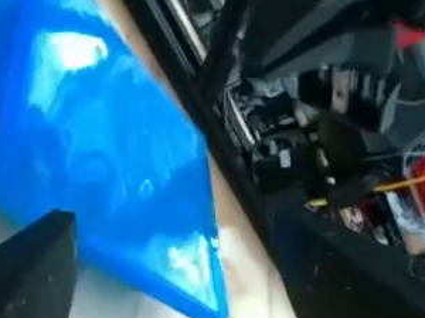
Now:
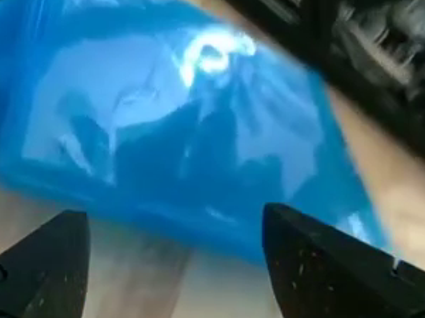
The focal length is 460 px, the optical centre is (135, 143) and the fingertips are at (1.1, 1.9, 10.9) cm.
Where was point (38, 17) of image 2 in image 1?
[19, 35]
